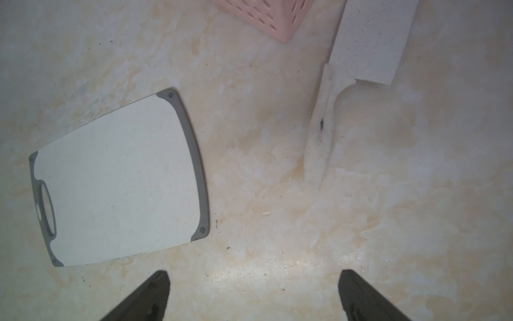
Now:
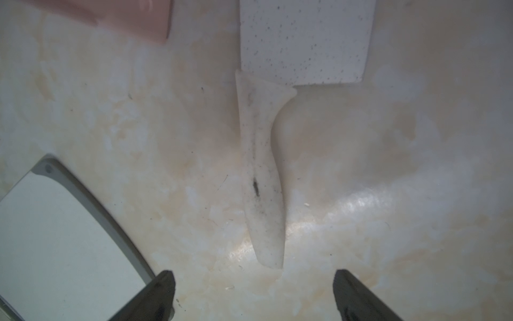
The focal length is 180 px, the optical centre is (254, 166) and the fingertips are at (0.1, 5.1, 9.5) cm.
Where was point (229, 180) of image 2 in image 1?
[295, 129]
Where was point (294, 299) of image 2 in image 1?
[314, 231]
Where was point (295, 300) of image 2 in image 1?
[315, 232]
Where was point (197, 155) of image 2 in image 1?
[279, 108]
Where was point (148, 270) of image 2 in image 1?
[205, 188]
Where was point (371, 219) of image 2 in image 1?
[382, 172]
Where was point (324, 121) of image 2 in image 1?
[366, 103]
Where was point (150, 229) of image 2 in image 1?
[222, 154]
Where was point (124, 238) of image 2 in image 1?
[198, 157]
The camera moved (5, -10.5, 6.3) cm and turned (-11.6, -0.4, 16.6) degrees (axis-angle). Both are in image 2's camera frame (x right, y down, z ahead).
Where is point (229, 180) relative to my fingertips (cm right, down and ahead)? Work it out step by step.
Same point in image 1: (295, 129)
Lens distortion: small
Corrected for the turn = (295, 129) rotated by (11.6, 0.4, -16.6) degrees = (281, 78)
Parallax in y = 78 - 180 = -102 px
Pixels from centre = 78 - 166 = -88 px
Depth = (focal length * move down - pixels from centre * move ahead) / parallax = (180 * (-10.5) - (-88) * 6.3) / (-102) = (-1890 - (-554.4)) / (-102) = -1335.6 / (-102) = 13.1 cm
Right of the camera = (x - centre x) * depth / focal length = (229 - 254) * 13.1 / 180 = -1.8 cm
Down from the camera = (y - centre y) * depth / focal length = (180 - 166) * 13.1 / 180 = 1.0 cm
Offset = (right, down, depth) - fingertips = (-1.8, 1.0, 13.1) - (0.1, 5.1, 9.5) = (-1.9, -4.1, 3.6) cm
Between the fingers? no
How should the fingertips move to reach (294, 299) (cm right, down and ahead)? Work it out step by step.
Same point in image 1: (314, 231)
Lens distortion: small
Corrected for the turn = (314, 231) rotated by (11.6, 0.4, -16.6) degrees = (323, 174)
Parallax in y = 174 - 299 = -125 px
Pixels from centre = 174 - 166 = 8 px
Depth = (focal length * move down - pixels from centre * move ahead) / parallax = (180 * (-10.5) - 8 * 6.3) / (-125) = (-1890 - 50.4) / (-125) = -1940.4 / (-125) = 15.5 cm
Right of the camera ~ 3.5 cm
Down from the camera ~ 10.7 cm
Offset = (right, down, depth) - fingertips = (3.5, 10.7, 15.5) - (0.1, 5.1, 9.5) = (3.4, 5.6, 6.0) cm
Between the fingers? no
